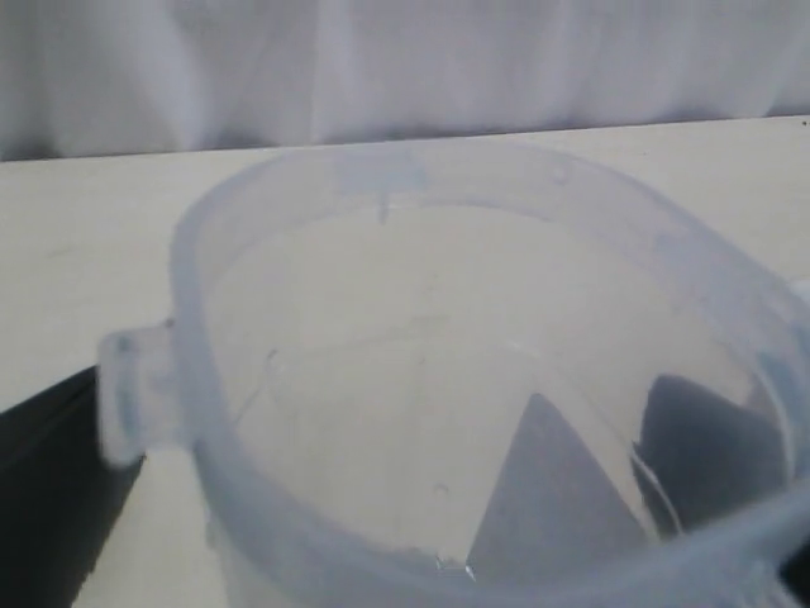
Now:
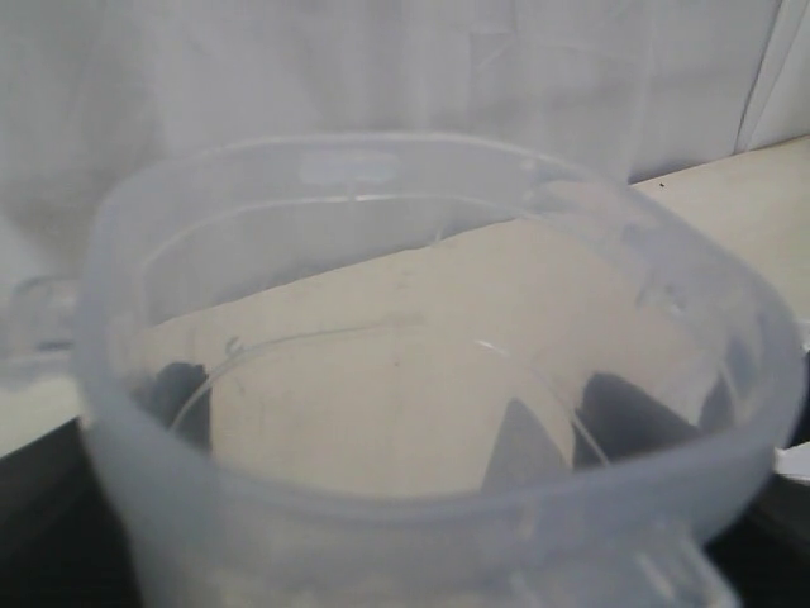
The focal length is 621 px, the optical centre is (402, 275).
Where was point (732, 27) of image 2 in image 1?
out of view
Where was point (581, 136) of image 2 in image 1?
[729, 52]
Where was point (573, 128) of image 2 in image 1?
[723, 41]
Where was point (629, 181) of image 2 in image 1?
[768, 114]
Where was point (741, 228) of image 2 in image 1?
out of view
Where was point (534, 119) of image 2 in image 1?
[683, 22]
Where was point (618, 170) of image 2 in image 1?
[759, 99]
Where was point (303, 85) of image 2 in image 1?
out of view
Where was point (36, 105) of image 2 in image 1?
out of view
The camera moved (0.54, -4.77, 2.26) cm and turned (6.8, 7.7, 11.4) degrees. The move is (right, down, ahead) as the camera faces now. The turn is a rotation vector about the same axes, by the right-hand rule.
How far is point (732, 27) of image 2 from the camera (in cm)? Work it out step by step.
Same point in image 1: out of view, so can't triangulate
Depth ~ 71.8 cm
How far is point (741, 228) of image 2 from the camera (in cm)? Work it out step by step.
Same point in image 1: out of view, so can't triangulate
Depth ~ 61.2 cm
